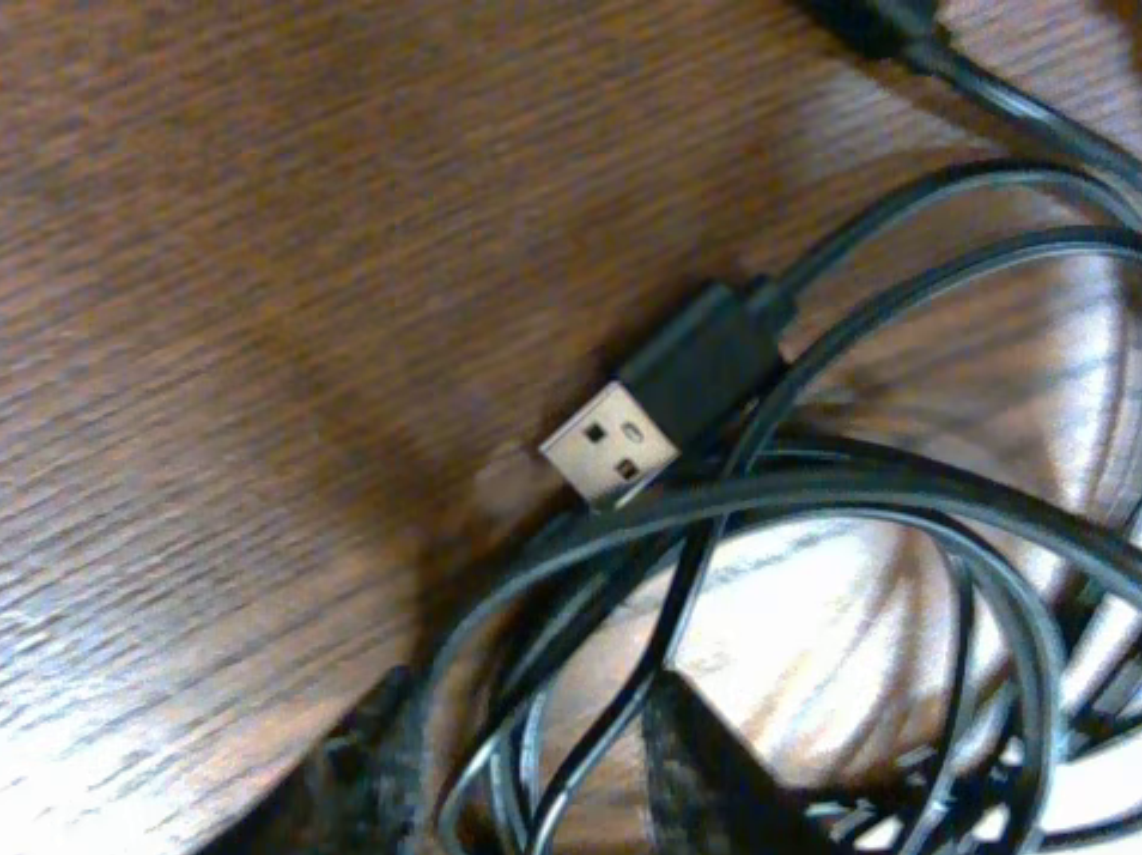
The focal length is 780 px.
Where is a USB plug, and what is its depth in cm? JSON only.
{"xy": [705, 367], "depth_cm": 9.7}
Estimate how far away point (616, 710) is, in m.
0.114
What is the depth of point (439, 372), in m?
0.091
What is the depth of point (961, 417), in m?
0.121
